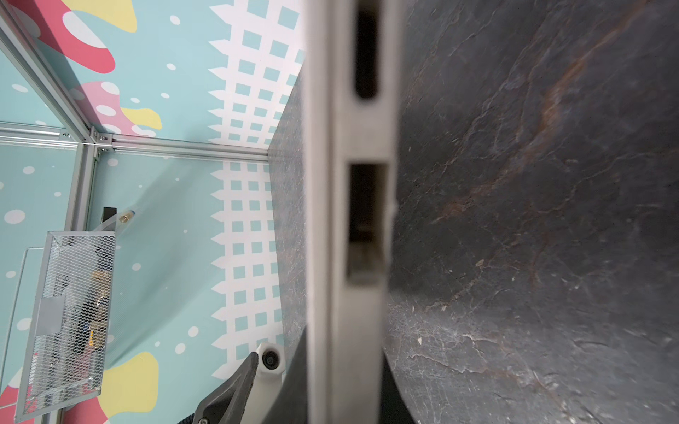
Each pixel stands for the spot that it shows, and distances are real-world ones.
- Could you work out the distance between pixel column 516, row 287 and pixel column 430, row 302?
- approx. 68 mm
- Can you tell if pixel column 516, row 287 is closer to the camera than pixel column 406, row 342?
- yes
- How far is pixel column 568, row 125 located from pixel column 296, row 282?
- approx. 453 mm
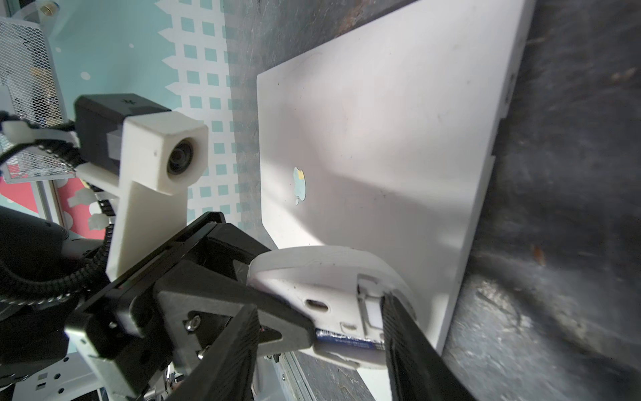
- Could you work out the distance between pixel column 174, row 252 and the wireless mouse receiver near column 374, row 312?
- approx. 116 mm
- Can you tell if pixel column 269, row 101 is closer to the camera than the wireless mouse receiver near column 374, row 312?
- no
- How far is pixel column 299, row 69 located from pixel column 407, row 159?
- approx. 141 mm
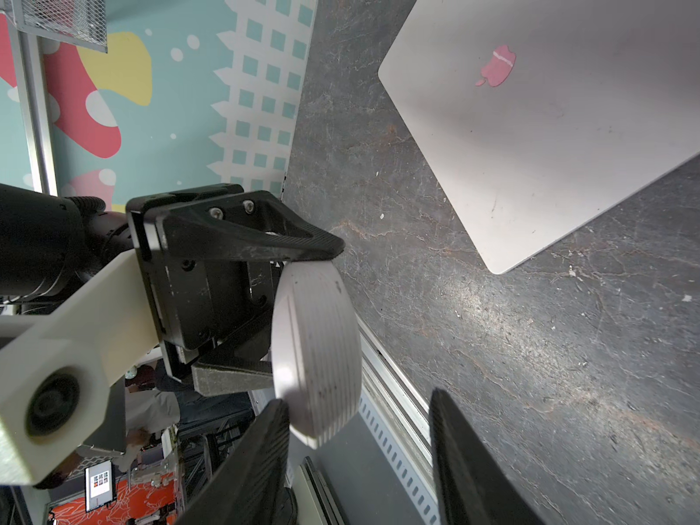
- Could you work out the distance between pixel column 323, row 311 and the laptop near column 577, row 136?
- approx. 254 mm
- Can you tell if the laptop near column 577, row 136 is closer to the camera than pixel column 136, row 122?
- yes
- How far is pixel column 86, row 166 located from pixel column 538, row 479?
- approx. 805 mm
